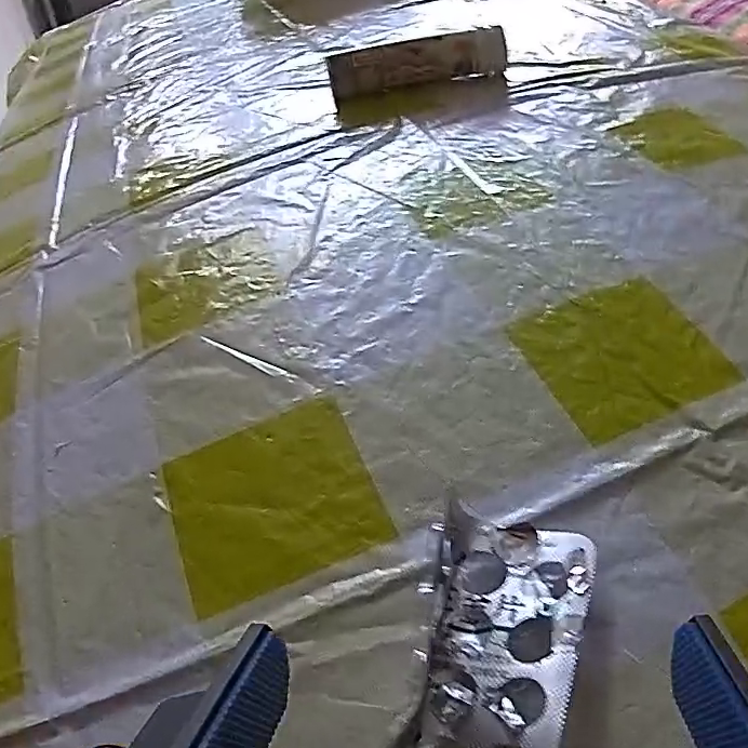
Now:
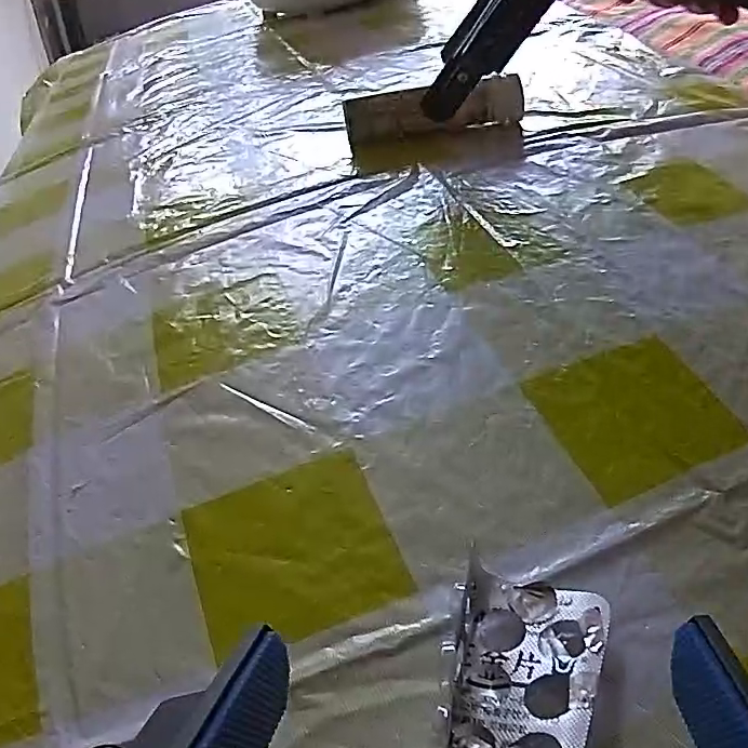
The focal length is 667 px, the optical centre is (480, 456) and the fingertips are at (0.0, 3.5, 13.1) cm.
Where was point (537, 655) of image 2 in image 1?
[520, 598]
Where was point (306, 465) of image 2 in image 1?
[287, 413]
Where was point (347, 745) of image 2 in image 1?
[327, 695]
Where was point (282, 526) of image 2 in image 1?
[263, 475]
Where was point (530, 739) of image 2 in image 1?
[513, 685]
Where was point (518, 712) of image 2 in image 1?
[500, 657]
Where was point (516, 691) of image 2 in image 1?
[498, 635]
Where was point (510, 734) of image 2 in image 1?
[492, 679]
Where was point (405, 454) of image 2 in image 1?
[388, 399]
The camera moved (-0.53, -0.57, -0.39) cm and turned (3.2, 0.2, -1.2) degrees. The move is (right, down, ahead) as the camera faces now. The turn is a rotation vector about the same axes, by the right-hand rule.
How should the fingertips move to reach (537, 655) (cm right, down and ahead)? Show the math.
In image 1: (520, 598)
Lens distortion: small
Without the rotation = (520, 598) rotated by (-3.2, -0.2, 1.2) degrees = (515, 638)
Disparity in x = 515 - 537 = -22 px
Pixels from centre = 515 - 480 = 35 px
Depth = (focal length * move right - pixels from centre * move ahead) / disparity = (667 * (-0.53) - 35 * (-0.39)) / (-22) = (-353.51 - (-13.65)) / (-22) = -339.86 / (-22) = 15.4 cm
Right of the camera ≈ 1.4 cm
Down from the camera ≈ 4.8 cm
Offset = (right, down, depth) - fingertips = (1.4, 4.8, 15.4) - (0.0, 3.5, 13.1) = (1.4, 1.3, 2.3) cm
Between the fingers? no
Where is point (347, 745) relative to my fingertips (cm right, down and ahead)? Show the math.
In image 1: (327, 695)
Lens distortion: noticeable, but triangulation still works here
Without the rotation = (327, 695) rotated by (-3.2, -0.2, 1.2) degrees = (316, 735)
Disparity in x = 316 - 347 = -31 px
Pixels from centre = 316 - 480 = -164 px
Depth = (focal length * move right - pixels from centre * move ahead) / disparity = (667 * (-0.53) - (-164) * (-0.39)) / (-31) = (-353.51 - 63.96) / (-31) = -417.47 / (-31) = 13.5 cm
Right of the camera ≈ -2.9 cm
Down from the camera ≈ 6.4 cm
Offset = (right, down, depth) - fingertips = (-2.9, 6.4, 13.5) - (0.0, 3.5, 13.1) = (-2.9, 2.9, 0.4) cm
Between the fingers? no
